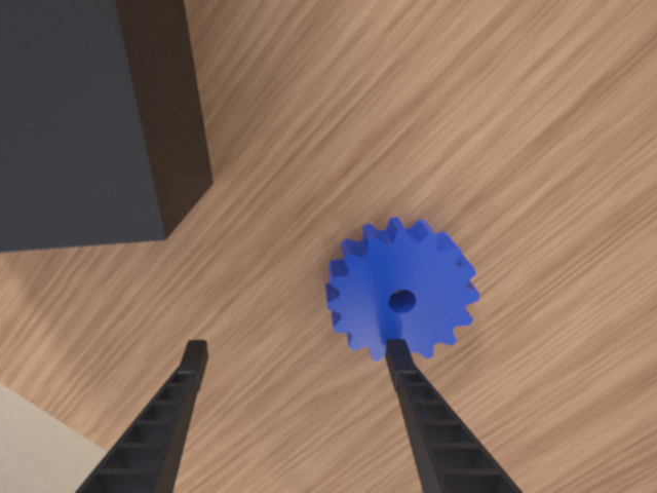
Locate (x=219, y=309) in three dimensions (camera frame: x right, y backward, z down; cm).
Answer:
(-4.6, -18.1, 2.7)

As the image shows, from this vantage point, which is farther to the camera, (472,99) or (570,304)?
(570,304)

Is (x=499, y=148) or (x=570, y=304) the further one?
(x=570, y=304)

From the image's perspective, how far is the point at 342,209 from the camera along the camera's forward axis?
0.547ft

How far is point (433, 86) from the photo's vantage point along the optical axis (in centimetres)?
15.2

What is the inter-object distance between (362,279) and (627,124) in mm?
104

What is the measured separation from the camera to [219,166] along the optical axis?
6.24 inches

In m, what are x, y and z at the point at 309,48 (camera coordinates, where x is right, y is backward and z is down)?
(-0.007, -0.146, -0.066)

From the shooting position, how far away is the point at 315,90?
5.93 inches

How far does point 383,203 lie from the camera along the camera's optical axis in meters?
0.167

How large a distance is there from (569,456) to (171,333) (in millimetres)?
192

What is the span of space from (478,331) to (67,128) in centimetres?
16.6

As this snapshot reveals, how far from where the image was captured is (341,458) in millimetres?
213

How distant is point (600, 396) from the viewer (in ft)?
0.670

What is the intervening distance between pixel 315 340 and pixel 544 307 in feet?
0.307

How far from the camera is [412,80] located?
5.95 inches
